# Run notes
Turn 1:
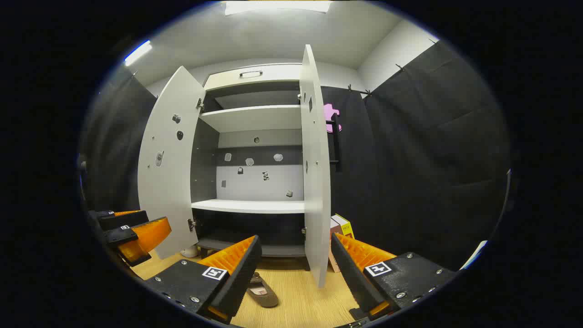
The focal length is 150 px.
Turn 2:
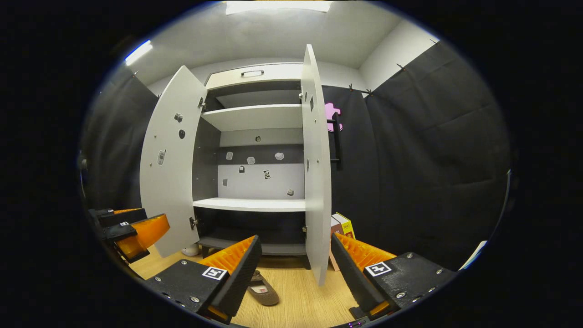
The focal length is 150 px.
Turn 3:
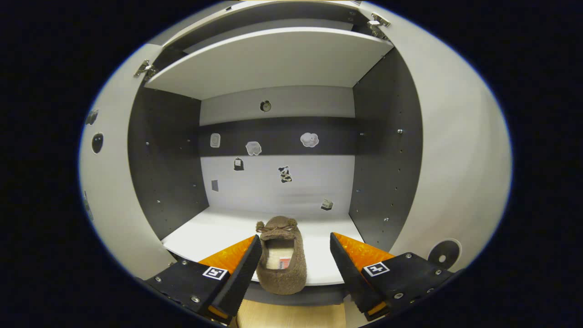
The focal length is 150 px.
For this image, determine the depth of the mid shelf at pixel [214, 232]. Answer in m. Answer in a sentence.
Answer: Relative to the camera, the mid shelf at pixel [214, 232] sits at a depth of 0.333 m.
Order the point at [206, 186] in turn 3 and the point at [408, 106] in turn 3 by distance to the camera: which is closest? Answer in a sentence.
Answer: Checking the point at [206, 186] in turn 3 against the point at [408, 106] in turn 3, the one with less depth is the point at [408, 106] in turn 3.
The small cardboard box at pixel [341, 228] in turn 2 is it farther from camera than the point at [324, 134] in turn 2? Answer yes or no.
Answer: Yes.
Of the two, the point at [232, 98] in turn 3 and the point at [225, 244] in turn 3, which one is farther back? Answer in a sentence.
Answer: Comparing the point at [232, 98] in turn 3 with the point at [225, 244] in turn 3, the object at greater depth is the point at [232, 98] in turn 3.
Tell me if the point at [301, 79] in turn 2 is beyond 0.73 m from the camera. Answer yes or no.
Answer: No.
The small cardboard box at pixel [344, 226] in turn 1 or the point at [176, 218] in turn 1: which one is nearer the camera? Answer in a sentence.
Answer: Between the small cardboard box at pixel [344, 226] in turn 1 and the point at [176, 218] in turn 1, the one that comes first in depth is the point at [176, 218] in turn 1.
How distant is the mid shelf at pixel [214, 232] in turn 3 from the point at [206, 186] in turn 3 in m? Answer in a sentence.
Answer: The point at [206, 186] in turn 3 and the mid shelf at pixel [214, 232] in turn 3 are 0.212 m apart.
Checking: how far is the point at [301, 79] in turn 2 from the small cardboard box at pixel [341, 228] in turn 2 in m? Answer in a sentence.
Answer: As the crow flies, the point at [301, 79] in turn 2 to the small cardboard box at pixel [341, 228] in turn 2 is 0.728 m.
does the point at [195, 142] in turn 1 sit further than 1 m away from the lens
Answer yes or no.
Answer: No.
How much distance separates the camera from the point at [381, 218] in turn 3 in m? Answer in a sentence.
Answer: The camera sees the point at [381, 218] in turn 3 at a depth of 0.232 m.
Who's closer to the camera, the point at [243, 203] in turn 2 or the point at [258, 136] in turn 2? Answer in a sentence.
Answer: Comparing the point at [243, 203] in turn 2 with the point at [258, 136] in turn 2, the nearer to the camera is the point at [243, 203] in turn 2.
